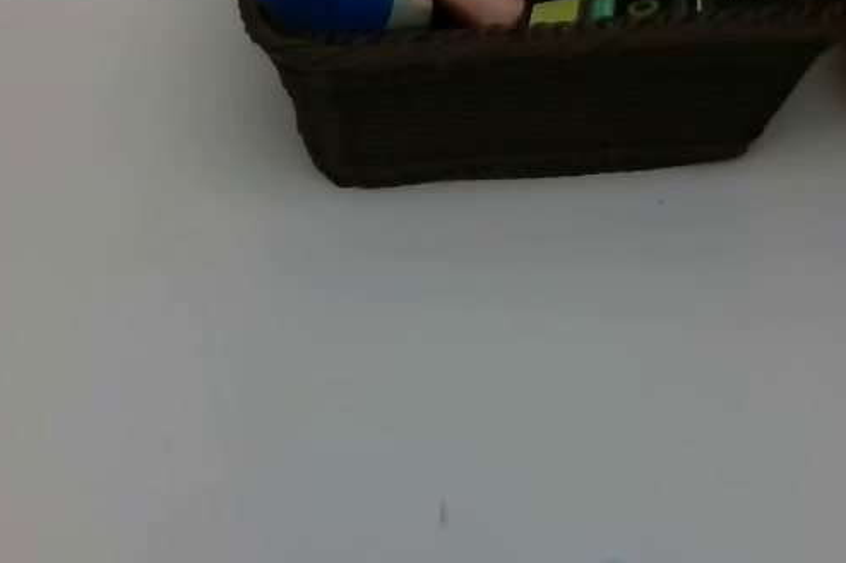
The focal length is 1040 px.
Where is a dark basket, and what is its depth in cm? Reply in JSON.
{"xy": [542, 103], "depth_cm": 49.6}
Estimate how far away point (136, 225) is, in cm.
51.3
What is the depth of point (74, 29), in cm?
59.5
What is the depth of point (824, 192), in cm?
55.0
